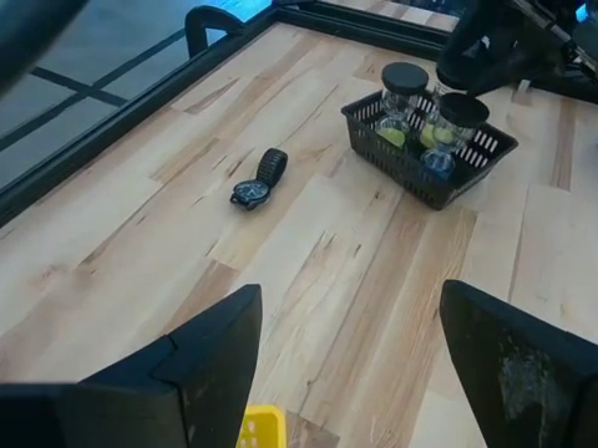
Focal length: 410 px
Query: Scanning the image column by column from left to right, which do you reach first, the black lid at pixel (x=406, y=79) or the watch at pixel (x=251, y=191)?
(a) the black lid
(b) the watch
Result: (b)
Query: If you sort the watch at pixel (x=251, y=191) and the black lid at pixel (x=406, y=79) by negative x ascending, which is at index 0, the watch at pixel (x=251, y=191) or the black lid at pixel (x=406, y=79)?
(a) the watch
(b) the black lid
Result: (b)
